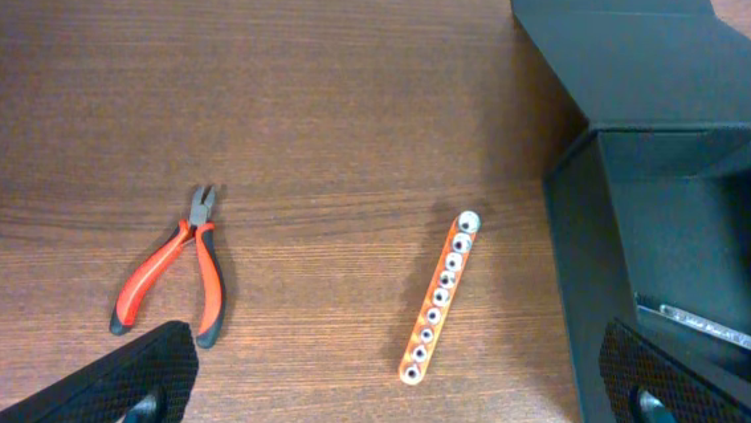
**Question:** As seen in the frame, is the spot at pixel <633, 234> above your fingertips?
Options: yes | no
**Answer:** yes

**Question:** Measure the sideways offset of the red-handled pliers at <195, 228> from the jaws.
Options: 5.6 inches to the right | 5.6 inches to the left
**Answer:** 5.6 inches to the left

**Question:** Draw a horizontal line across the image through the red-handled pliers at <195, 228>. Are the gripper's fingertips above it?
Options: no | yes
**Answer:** no

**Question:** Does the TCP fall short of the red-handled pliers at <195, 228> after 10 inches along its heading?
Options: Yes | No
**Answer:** No

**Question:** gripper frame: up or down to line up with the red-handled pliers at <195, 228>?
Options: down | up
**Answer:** down

